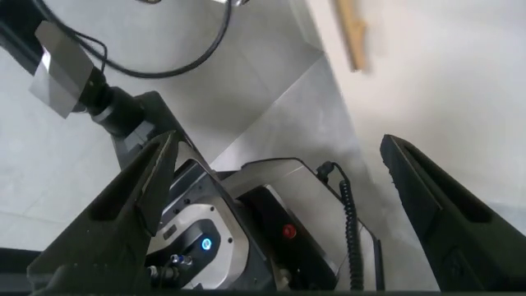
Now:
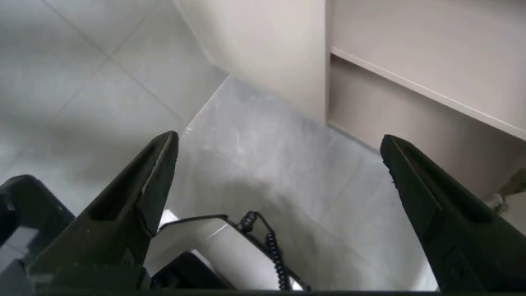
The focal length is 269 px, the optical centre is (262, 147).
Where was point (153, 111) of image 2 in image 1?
[250, 70]
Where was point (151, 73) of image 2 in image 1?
[254, 32]
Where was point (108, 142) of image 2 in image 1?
[211, 92]
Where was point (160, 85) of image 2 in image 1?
[260, 46]
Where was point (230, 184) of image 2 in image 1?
[310, 153]
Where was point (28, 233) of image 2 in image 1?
[146, 127]
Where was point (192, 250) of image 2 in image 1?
[266, 185]
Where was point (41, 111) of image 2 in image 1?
[168, 52]
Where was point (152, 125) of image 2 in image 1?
[248, 83]
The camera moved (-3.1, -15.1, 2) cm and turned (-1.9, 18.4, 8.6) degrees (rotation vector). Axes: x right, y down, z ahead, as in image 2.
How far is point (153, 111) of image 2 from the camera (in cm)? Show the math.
Match in image 1: (250, 70)
Lens distortion: small
With the camera's turn undone = (250, 70) rotated by (1.9, -18.4, -8.6) degrees = (145, 64)
Parallax in y = 64 - 111 = -47 px
Pixels from centre = 64 - 147 = -83 px
Depth = (focal length × move down - pixels from centre × move ahead) / parallax = (269 × (-15.1) - (-83) × 2) / (-47) = (-4061.9 - (-166)) / (-47) = -3895.9 / (-47) = 82.9 cm
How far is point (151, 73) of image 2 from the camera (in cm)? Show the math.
Match in image 1: (254, 32)
Lens distortion: small
With the camera's turn undone = (254, 32) rotated by (1.9, -18.4, -8.6) degrees = (143, 22)
Parallax in y = 22 - 73 = -51 px
Pixels from centre = 22 - 147 = -125 px
Depth = (focal length × move down - pixels from centre × move ahead) / parallax = (269 × (-15.1) - (-125) × 2) / (-51) = (-4061.9 - (-250)) / (-51) = -3811.9 / (-51) = 74.7 cm
